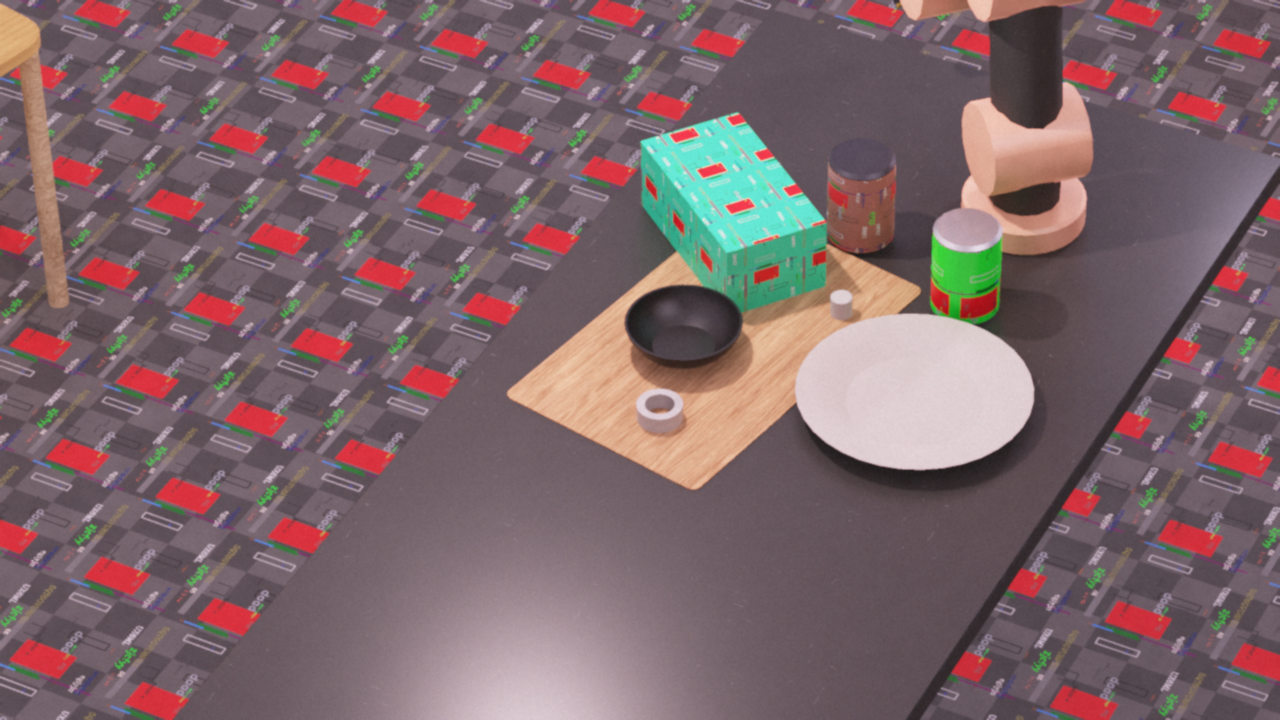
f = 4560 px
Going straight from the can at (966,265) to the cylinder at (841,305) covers 0.15 m.
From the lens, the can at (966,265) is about 4.85 m away.
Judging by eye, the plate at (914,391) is 4.81 m from the camera.
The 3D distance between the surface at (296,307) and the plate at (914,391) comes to 1.65 m.
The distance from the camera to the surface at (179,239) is 6.39 m.
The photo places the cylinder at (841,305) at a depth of 4.90 m.
